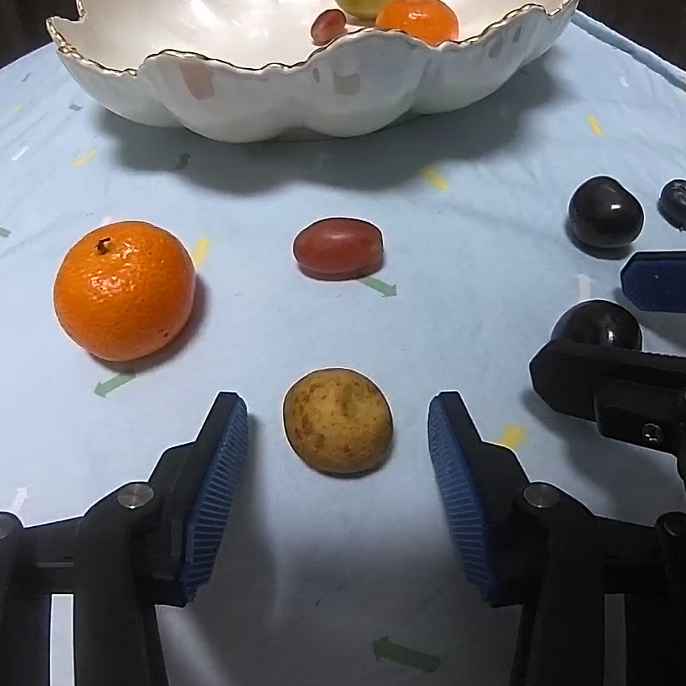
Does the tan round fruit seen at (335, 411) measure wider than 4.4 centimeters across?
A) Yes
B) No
B) No
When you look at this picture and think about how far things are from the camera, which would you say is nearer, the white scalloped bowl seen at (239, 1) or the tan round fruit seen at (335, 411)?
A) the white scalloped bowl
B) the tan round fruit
B) the tan round fruit
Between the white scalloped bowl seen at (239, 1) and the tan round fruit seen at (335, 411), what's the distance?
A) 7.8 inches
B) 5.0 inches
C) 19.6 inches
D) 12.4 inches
D) 12.4 inches
